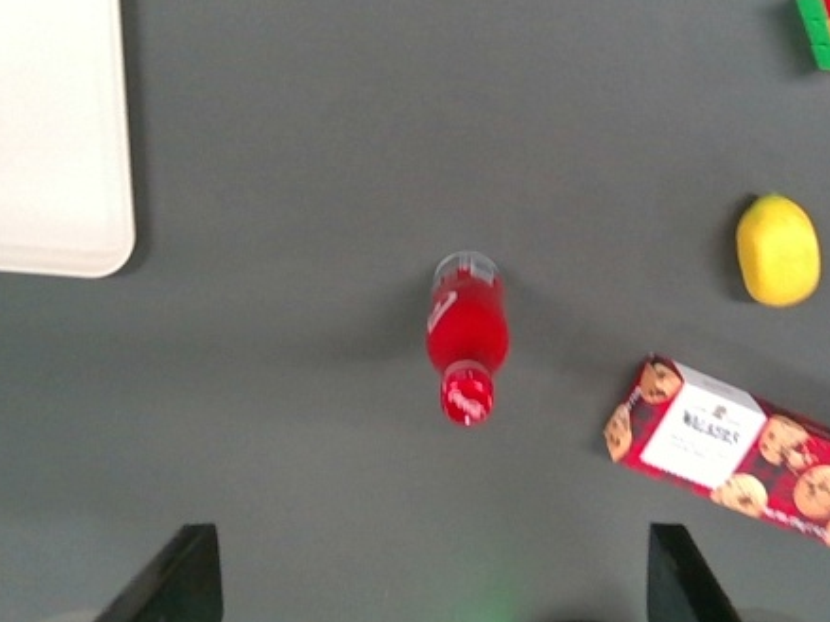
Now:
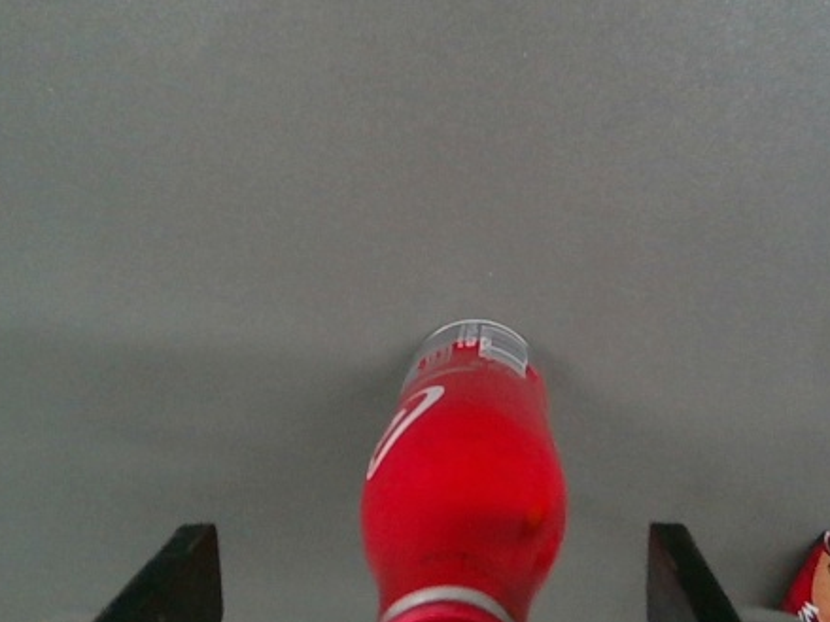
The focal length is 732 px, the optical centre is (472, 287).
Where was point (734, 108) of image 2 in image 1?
[597, 140]
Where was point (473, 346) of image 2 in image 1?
[467, 270]
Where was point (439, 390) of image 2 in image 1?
[454, 294]
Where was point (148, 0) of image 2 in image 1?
[289, 94]
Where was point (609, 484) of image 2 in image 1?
[538, 333]
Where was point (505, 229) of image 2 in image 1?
[480, 206]
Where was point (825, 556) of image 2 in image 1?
[648, 364]
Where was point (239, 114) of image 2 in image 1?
[339, 152]
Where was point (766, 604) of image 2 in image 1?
[621, 390]
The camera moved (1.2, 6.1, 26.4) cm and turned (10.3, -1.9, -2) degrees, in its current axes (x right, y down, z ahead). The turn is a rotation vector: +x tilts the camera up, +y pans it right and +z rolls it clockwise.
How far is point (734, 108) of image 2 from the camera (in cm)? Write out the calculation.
Same point in image 1: (597, 140)
Lens distortion: small
Corrected for the turn = (597, 140) rotated by (-10.3, 1.9, 2) degrees = (622, 278)
Shift in y = 278 − 108 = 170 px
Pixels from centre = 278 − 287 = -9 px
Depth = (focal length × move down − pixels from centre × move ahead) ÷ shift = (732 × 6.1 − (-9) × 26.4) ÷ 170 = (4465.2 − (-237.6)) ÷ 170 = 4702.8 ÷ 170 = 27.7 cm
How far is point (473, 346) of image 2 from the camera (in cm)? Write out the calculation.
Same point in image 1: (467, 270)
Lens distortion: small
Corrected for the turn = (467, 270) rotated by (-10.3, 1.9, 2) degrees = (490, 403)
Shift in y = 403 − 346 = 57 px
Pixels from centre = 403 − 287 = 116 px
Depth = (focal length × move down − pixels from centre × move ahead) ÷ shift = (732 × 6.1 − 116 × 26.4) ÷ 57 = (4465.2 − 3062.4) ÷ 57 = 1402.8 ÷ 57 = 24.6 cm
